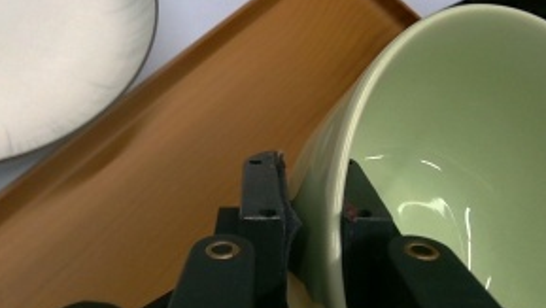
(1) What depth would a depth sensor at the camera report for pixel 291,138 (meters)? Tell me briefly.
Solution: The depth is 0.236 meters.
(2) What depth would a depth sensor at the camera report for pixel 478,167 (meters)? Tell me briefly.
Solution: The depth is 0.140 meters.
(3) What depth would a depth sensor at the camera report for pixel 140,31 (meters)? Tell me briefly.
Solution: The depth is 0.211 meters.
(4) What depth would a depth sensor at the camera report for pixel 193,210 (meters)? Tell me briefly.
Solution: The depth is 0.204 meters.
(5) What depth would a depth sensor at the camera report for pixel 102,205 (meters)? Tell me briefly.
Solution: The depth is 0.191 meters.
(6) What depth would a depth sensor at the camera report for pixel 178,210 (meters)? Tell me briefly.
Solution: The depth is 0.202 meters.
